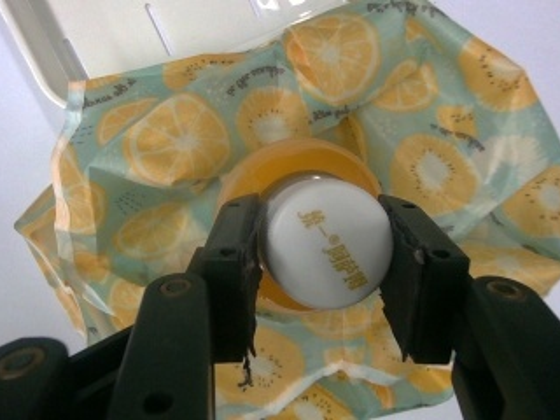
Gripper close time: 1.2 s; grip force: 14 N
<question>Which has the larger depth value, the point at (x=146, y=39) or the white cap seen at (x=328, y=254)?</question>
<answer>the point at (x=146, y=39)</answer>
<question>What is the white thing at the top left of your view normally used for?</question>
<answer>It looks like a tray, which is normally used for holding or carrying items.</answer>
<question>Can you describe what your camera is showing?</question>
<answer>Your black gripper is around a round white object with gold markings, above something round and orange on a crumpled teal sheet printed with fruit slices, with part of a white tray at the top.</answer>
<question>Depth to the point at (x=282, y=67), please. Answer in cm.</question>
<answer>It's 19.4 centimetres away.</answer>
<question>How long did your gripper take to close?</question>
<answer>Your gripper took 1.2 s to close.</answer>
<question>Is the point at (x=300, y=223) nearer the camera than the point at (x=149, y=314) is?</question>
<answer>No.</answer>
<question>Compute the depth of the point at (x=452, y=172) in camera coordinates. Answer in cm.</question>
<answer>20.2 centimetres from the camera.</answer>
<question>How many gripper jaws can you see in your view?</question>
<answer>Two jaws.</answer>
